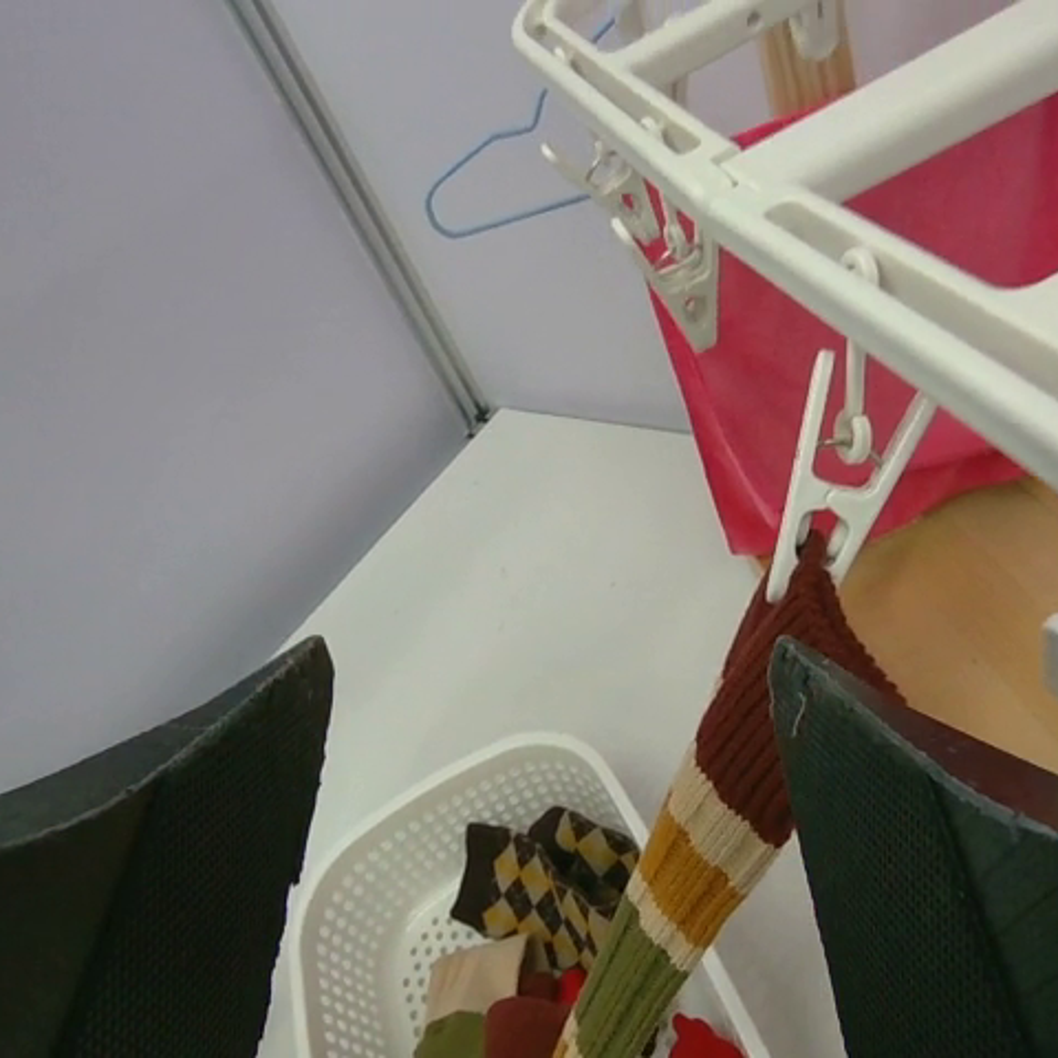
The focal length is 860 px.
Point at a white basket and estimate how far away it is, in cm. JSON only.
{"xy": [373, 924], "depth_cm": 61.1}
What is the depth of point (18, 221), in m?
0.725
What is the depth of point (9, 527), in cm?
76.6
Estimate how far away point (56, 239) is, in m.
0.750
